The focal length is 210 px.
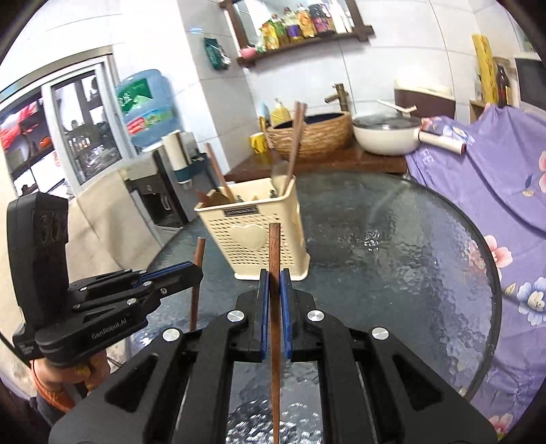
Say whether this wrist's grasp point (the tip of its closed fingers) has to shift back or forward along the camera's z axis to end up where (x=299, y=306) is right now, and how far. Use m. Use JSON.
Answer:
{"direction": "back", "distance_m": 0.042}

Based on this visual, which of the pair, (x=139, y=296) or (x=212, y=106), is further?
(x=212, y=106)

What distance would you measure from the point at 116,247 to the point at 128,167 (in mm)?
441

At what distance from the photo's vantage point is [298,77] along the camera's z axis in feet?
3.15

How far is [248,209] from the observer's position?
27.1cm

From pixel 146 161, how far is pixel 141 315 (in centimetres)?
91.8

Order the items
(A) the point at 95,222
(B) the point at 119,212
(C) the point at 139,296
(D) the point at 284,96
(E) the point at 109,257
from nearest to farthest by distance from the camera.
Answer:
1. (C) the point at 139,296
2. (A) the point at 95,222
3. (E) the point at 109,257
4. (B) the point at 119,212
5. (D) the point at 284,96

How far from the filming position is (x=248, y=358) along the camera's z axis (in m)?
0.06

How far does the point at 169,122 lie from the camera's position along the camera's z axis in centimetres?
87.3

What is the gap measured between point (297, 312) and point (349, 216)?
39.7 cm

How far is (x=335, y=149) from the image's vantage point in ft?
2.61

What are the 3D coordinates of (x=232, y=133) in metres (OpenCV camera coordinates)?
(-0.211, -0.452, 1.017)

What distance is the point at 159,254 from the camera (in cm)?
52.5

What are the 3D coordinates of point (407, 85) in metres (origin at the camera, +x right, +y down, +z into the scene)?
(0.559, -0.559, 0.601)

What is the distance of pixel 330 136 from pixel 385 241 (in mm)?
531

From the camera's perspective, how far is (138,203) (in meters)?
1.03

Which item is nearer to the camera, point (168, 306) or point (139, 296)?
point (139, 296)

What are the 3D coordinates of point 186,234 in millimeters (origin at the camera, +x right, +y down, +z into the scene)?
(-255, 40, 581)

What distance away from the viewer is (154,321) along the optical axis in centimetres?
32.5

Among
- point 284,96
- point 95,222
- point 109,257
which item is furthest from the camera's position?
point 284,96

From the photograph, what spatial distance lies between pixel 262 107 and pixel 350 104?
51.2 cm

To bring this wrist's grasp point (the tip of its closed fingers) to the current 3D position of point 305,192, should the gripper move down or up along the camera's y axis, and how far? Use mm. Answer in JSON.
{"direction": "up", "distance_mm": 116}

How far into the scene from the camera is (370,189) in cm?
51.3

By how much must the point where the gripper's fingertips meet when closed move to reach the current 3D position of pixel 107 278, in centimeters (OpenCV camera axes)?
(-14.9, 1.5, 1.0)

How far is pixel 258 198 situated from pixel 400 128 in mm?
565

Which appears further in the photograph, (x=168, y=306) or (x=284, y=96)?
(x=284, y=96)

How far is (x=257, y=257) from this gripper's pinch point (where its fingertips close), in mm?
203
